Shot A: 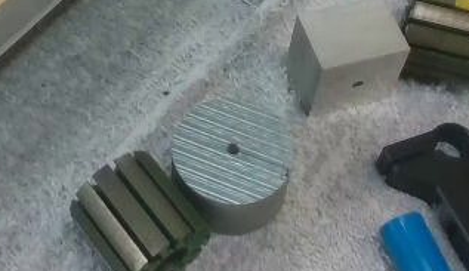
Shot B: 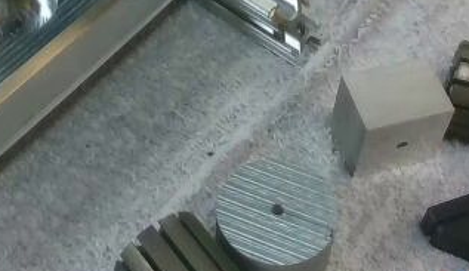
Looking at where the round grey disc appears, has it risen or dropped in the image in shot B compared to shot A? dropped
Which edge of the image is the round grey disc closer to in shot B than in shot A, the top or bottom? bottom
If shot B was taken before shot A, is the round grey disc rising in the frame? yes
